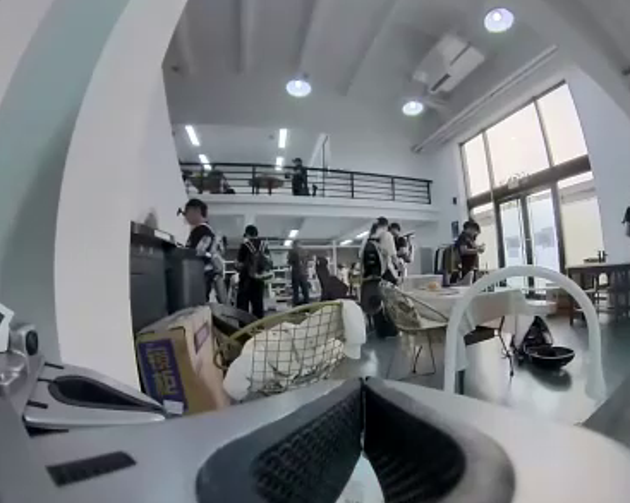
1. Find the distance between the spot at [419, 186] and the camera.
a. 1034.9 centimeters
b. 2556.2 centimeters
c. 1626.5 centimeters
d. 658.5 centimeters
d
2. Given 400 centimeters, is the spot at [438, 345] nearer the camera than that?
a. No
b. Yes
b
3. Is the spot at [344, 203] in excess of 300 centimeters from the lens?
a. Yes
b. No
a
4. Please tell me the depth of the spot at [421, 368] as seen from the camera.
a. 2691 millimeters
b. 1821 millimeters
b
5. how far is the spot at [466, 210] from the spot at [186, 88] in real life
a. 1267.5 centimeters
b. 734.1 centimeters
b
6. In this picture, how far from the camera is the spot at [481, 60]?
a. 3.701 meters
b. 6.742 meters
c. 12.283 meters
a
